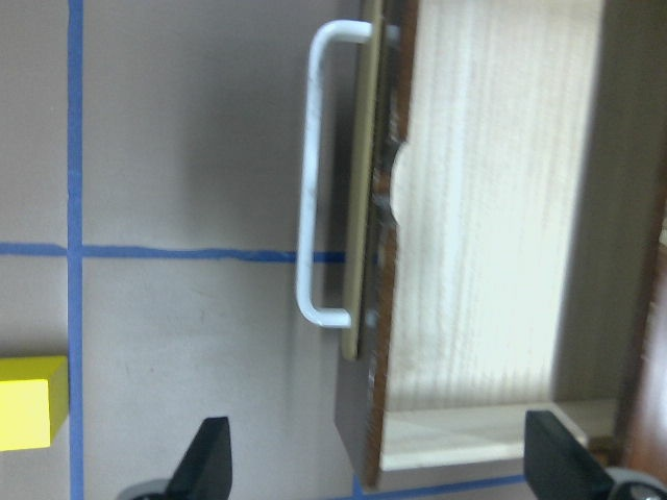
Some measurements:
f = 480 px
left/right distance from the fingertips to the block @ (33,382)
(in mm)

219 mm left.

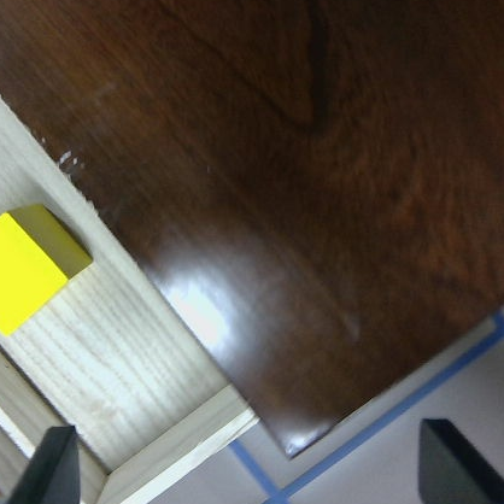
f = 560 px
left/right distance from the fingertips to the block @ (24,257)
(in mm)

107 mm left.

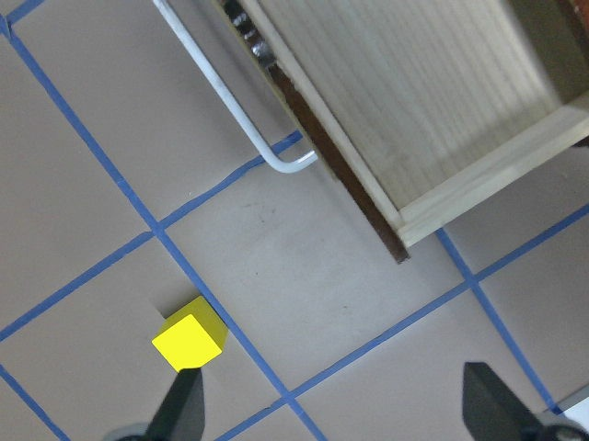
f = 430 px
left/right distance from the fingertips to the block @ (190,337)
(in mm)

117 mm left.

